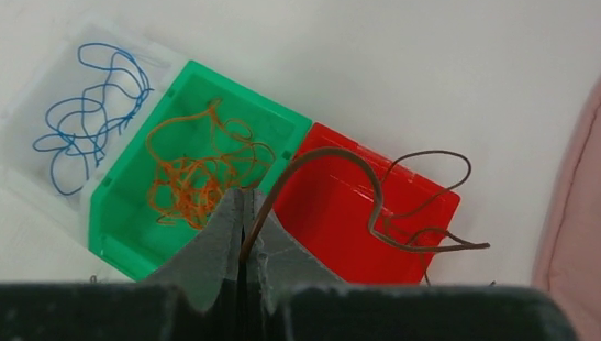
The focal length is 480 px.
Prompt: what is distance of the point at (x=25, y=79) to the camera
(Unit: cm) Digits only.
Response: 48.5

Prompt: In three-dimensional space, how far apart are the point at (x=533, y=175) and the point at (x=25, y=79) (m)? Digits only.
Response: 0.514

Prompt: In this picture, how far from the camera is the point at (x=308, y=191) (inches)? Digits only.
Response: 16.9

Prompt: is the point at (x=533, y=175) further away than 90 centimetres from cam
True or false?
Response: false

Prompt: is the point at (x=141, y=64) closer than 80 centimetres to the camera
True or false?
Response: true

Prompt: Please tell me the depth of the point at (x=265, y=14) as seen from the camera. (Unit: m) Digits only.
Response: 0.500

